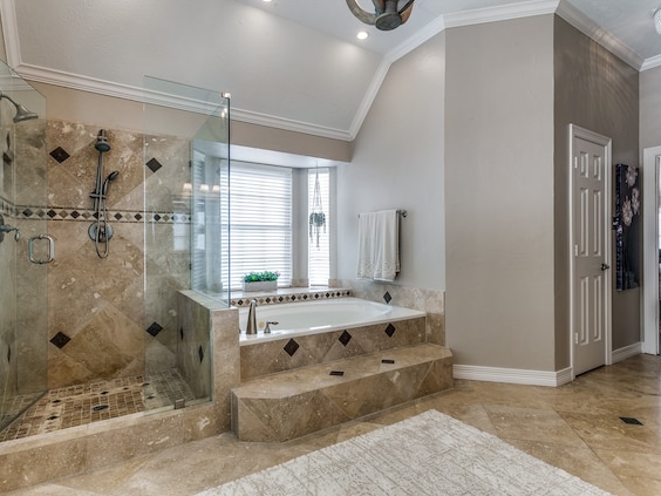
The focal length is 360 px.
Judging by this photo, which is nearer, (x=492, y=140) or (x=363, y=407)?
(x=363, y=407)

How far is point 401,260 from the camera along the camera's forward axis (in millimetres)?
3528

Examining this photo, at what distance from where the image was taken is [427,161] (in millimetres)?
3262

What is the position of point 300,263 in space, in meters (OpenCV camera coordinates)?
(-0.38, 0.19, 4.45)

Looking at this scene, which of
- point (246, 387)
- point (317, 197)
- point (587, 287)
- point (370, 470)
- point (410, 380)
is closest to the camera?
point (370, 470)

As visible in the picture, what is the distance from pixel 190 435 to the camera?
81.2 inches

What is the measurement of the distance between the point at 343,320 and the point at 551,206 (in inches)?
83.3

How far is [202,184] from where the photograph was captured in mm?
2709

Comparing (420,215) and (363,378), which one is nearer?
(363,378)

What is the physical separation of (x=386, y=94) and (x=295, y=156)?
3.77ft

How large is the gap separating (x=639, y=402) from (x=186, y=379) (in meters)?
3.25

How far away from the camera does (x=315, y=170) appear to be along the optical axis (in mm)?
4473

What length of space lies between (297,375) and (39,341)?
1.98m

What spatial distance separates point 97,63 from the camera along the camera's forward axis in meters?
2.73

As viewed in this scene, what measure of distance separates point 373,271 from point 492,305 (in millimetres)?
1180

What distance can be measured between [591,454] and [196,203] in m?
2.98

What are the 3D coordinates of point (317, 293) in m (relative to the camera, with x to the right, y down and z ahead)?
(-0.16, 0.51, 3.99)

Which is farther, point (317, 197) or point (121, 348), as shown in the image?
point (317, 197)

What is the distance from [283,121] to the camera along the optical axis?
12.2ft

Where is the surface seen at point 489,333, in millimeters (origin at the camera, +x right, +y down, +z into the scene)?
(1316, 712, 3008)

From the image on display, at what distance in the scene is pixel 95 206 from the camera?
112 inches

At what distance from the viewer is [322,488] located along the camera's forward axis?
166 cm

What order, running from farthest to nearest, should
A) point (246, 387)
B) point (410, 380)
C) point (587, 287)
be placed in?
point (587, 287), point (410, 380), point (246, 387)
